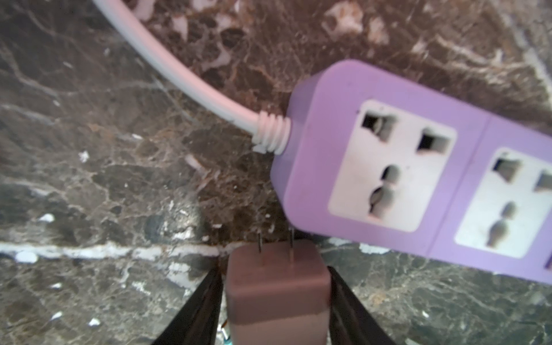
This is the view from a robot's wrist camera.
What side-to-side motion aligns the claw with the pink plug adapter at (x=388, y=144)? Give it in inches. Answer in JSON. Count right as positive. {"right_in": 1.4}
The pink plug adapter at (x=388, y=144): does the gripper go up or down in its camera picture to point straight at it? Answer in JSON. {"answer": "up"}
